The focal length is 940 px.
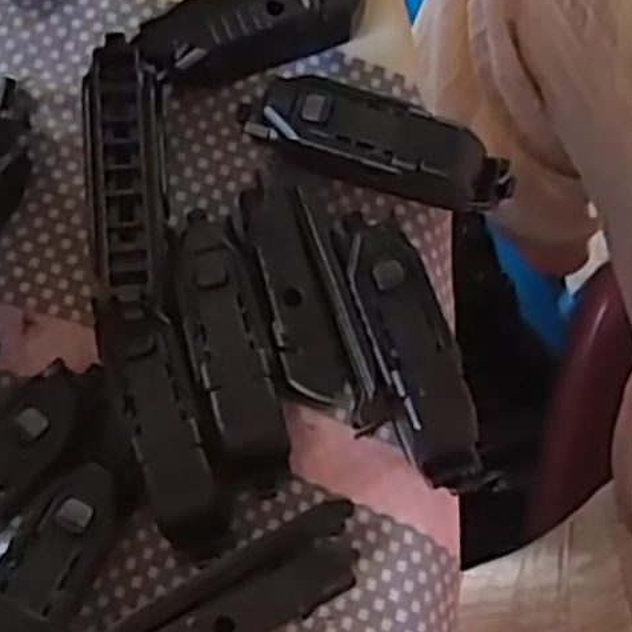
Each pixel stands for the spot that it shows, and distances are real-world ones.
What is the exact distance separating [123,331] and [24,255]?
0.046m

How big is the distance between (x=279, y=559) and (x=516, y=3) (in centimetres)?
30.2

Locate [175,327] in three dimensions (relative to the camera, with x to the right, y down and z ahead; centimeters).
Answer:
(-3.8, 0.3, 25.1)

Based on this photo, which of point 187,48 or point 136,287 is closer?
point 136,287

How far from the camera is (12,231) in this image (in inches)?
10.77

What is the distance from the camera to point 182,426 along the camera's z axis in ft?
0.796

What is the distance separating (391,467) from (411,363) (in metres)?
0.035

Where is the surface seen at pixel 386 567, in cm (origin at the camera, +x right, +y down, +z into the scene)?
(1.9, 6.9, 25.7)

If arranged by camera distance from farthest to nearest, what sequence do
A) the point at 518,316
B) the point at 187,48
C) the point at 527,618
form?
1. the point at 518,316
2. the point at 527,618
3. the point at 187,48

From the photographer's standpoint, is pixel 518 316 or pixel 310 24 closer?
pixel 310 24

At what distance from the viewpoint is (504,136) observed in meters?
0.596

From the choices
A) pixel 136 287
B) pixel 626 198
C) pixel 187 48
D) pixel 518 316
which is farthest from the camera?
pixel 518 316

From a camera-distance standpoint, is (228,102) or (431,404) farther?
(228,102)

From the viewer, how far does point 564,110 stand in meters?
0.460

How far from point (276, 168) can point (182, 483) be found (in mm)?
98

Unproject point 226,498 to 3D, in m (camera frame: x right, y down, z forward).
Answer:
(-0.024, 0.048, 0.248)

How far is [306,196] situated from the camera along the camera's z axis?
27.9 centimetres

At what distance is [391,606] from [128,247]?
0.392 ft

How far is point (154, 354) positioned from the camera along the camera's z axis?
250 millimetres

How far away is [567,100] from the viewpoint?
0.456m

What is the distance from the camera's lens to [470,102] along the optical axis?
23.78 inches

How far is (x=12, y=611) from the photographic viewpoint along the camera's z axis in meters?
0.231

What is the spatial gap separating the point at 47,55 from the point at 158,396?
0.383 ft
